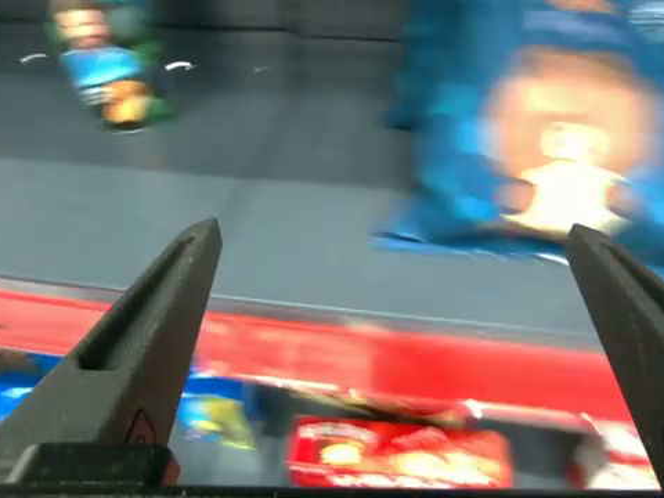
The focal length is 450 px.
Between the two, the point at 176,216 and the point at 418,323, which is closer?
the point at 418,323

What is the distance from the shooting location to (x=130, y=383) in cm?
7.5

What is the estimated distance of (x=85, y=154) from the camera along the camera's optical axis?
418mm

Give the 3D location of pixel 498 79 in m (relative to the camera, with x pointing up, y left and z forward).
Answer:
(0.093, -0.092, 0.241)

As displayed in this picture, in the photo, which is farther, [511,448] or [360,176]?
[511,448]

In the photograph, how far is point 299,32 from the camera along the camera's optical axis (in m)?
0.434

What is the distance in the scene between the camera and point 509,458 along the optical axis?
58.9 centimetres

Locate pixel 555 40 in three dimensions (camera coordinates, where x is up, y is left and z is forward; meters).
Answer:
(0.114, -0.122, 0.237)

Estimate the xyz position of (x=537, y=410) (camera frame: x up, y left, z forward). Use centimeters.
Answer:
(-9.3, -11.9, 25.2)

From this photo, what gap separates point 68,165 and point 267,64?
20.8cm

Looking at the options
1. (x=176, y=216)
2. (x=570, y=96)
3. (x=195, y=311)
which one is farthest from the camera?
(x=176, y=216)

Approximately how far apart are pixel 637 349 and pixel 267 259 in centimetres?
24.1

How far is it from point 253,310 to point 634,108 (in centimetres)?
24.0

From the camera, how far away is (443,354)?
254 millimetres

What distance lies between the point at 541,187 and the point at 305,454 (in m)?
0.409

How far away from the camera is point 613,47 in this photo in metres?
0.234

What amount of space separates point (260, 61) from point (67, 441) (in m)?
0.462

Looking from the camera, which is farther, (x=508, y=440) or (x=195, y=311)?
(x=508, y=440)

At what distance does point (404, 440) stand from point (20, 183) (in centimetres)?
45.2

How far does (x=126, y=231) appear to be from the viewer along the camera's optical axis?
336 millimetres

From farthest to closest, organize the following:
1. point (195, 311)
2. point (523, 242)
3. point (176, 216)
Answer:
point (176, 216) → point (523, 242) → point (195, 311)

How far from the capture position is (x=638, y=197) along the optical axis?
0.783 ft

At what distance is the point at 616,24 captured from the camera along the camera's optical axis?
24.0 centimetres
